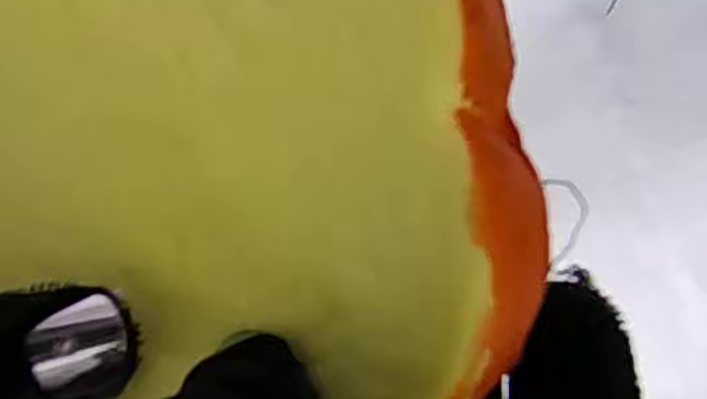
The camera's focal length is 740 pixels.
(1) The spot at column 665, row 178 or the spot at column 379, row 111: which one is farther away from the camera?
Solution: the spot at column 665, row 178
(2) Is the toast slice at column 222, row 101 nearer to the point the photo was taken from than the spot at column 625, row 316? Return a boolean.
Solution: true
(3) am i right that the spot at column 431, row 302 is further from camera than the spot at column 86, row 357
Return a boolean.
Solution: false
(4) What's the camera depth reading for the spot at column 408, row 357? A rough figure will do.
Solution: 9cm
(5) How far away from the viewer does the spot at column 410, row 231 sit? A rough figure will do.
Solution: 9cm
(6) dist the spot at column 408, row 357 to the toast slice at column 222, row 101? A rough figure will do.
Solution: 4cm
